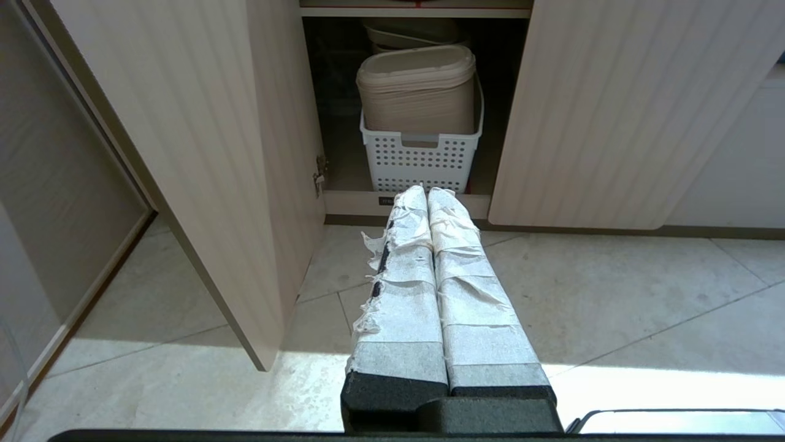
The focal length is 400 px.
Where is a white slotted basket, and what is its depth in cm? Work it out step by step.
Pixel: (413, 158)
Edges: (368, 157), (481, 131)
Apparent span = √((481 − 368)² + (157 − 131)²) = 116 px
Physical span ≈ 25.2 cm
Distance = focal length × physical span ÷ apparent span = 400 × 25.2 ÷ 116 = 86.9 cm
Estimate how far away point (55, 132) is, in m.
0.770
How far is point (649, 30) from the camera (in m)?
0.618
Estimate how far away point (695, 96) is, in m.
0.693
